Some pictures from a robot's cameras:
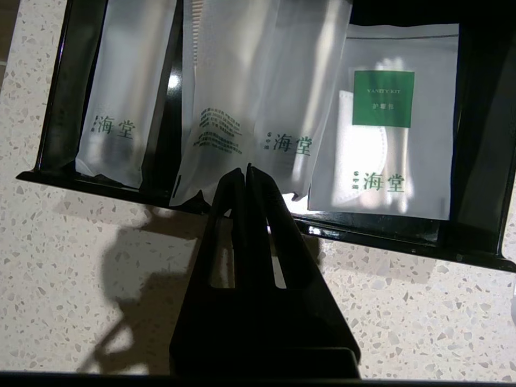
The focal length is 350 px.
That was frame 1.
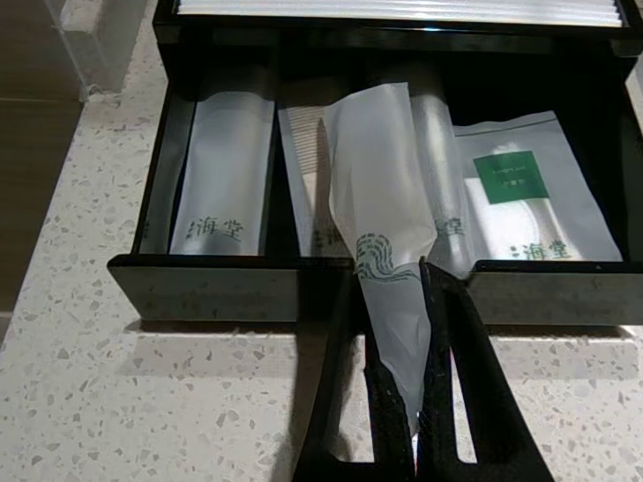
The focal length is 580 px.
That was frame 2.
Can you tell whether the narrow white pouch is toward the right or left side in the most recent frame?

right

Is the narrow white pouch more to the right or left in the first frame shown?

left

